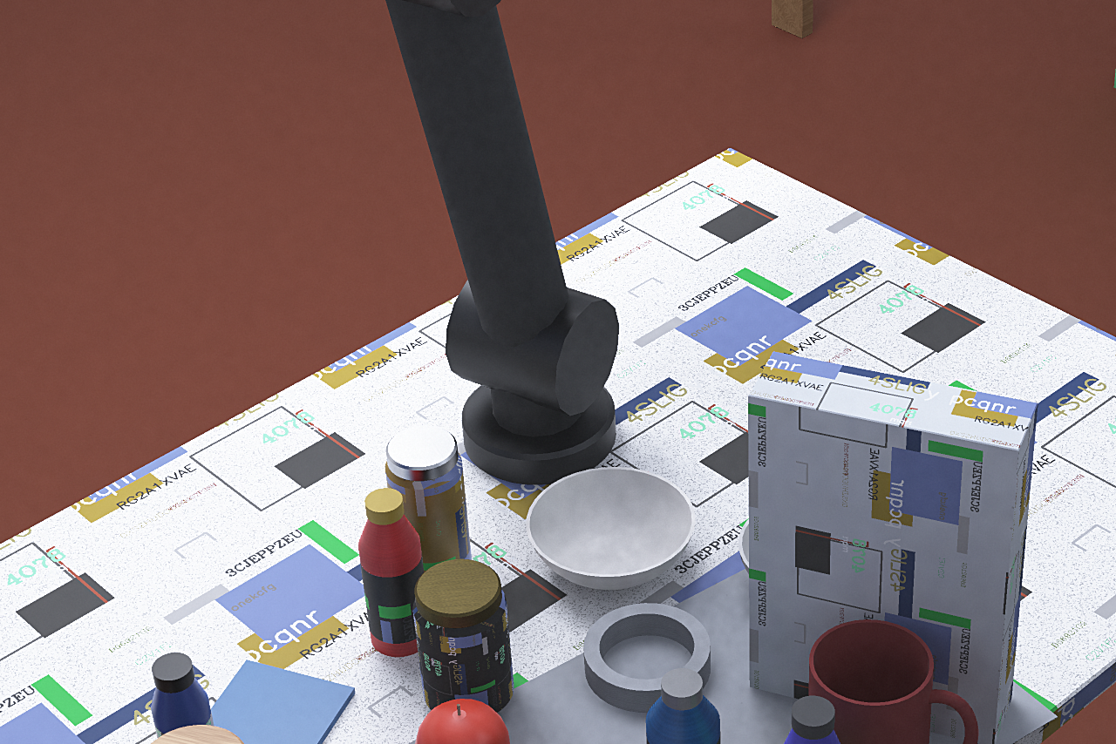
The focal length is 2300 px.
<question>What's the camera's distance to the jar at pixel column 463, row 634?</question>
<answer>1.75 m</answer>
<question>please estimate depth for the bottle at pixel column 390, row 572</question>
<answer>1.82 m</answer>
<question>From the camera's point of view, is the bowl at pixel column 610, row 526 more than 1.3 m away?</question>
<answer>yes</answer>
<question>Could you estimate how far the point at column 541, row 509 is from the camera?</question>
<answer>1.96 m</answer>
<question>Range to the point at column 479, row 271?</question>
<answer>1.92 m</answer>
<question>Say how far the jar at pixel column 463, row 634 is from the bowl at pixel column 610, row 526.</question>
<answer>0.27 m</answer>
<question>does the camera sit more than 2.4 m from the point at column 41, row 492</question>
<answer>yes</answer>
